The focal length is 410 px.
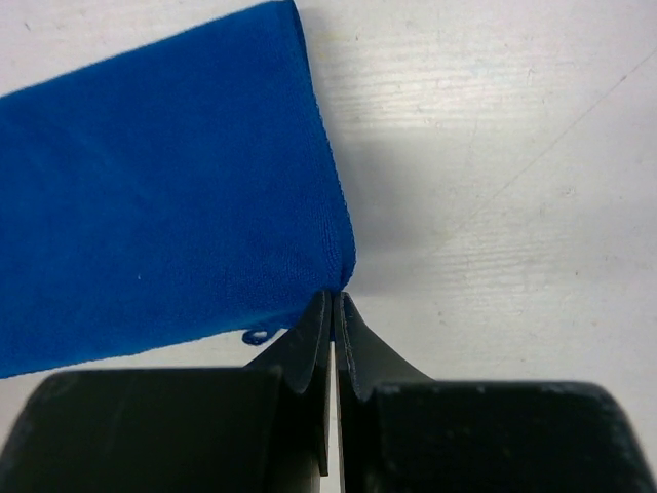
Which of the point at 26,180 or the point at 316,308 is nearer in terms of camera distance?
the point at 316,308

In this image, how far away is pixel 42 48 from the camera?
196mm

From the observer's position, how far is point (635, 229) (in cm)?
18.2

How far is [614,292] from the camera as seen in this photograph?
191 mm

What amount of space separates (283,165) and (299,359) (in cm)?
9.6

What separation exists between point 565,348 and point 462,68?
14.4 centimetres

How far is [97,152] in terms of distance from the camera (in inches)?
6.97

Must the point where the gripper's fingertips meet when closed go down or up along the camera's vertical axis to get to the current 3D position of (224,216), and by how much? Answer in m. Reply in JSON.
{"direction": "up", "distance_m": 0.034}

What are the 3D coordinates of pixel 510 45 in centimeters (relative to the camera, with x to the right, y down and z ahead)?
(7.4, -8.8, 17.0)

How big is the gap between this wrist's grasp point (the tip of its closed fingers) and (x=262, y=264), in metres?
0.041

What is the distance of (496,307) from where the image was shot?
0.658 feet

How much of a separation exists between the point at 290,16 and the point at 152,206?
0.320 ft

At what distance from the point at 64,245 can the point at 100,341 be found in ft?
0.162

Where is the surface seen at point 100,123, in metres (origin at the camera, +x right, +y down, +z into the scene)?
(-0.103, -0.056, 0.173)

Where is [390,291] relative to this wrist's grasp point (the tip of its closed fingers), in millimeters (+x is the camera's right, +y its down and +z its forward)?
(29, 1, 56)

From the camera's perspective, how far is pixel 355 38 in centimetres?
17.7

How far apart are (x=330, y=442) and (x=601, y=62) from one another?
0.183 meters

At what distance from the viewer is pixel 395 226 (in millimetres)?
196

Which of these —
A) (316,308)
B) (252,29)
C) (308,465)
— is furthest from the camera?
(252,29)

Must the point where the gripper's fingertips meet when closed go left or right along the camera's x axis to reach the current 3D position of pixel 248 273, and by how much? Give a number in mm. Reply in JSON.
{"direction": "left", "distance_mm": 37}

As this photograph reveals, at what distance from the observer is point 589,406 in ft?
0.105

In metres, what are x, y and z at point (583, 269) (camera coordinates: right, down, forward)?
(0.117, 0.008, 0.190)

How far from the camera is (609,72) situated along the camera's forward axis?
0.168 m

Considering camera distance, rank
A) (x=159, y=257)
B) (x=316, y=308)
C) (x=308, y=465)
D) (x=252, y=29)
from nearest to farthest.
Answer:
(x=308, y=465) < (x=316, y=308) < (x=252, y=29) < (x=159, y=257)

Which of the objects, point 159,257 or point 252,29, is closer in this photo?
point 252,29

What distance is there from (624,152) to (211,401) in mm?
205

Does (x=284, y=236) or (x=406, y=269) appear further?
(x=406, y=269)
